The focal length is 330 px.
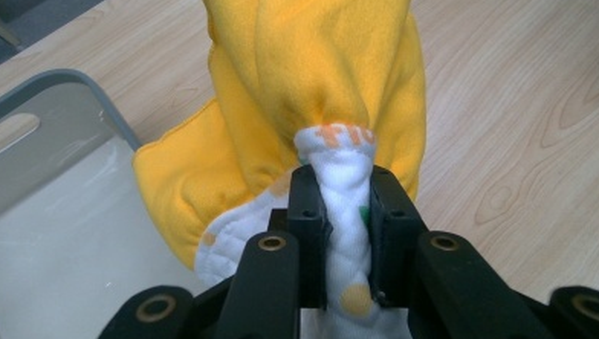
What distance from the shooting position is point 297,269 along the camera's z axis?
64mm

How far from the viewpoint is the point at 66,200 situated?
1.003 feet

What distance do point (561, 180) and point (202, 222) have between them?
0.298m

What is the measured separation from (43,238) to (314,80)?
0.320 meters

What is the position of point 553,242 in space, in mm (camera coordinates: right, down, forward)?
(205, 58, 260)

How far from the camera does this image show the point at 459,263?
2.53 inches

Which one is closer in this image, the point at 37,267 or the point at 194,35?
the point at 37,267

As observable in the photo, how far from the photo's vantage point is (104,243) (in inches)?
11.33

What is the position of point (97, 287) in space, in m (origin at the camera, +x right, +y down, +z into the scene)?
(-0.167, 0.098, 0.275)

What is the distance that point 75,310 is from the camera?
0.269 metres

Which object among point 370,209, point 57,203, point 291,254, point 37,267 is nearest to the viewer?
point 291,254

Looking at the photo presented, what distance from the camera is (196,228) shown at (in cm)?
14.7

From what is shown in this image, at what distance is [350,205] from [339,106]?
0.089 feet

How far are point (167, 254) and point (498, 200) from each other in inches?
11.16

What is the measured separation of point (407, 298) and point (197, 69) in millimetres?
332

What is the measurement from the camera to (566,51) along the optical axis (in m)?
0.325

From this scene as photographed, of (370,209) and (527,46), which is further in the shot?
(527,46)

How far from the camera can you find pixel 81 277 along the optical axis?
279 mm

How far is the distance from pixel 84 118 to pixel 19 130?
4.7 cm

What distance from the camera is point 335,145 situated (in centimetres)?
8.8

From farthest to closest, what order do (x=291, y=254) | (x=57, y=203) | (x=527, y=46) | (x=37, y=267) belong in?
(x=527, y=46) > (x=57, y=203) > (x=37, y=267) > (x=291, y=254)

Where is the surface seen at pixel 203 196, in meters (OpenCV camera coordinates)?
(-0.040, 0.011, 0.141)
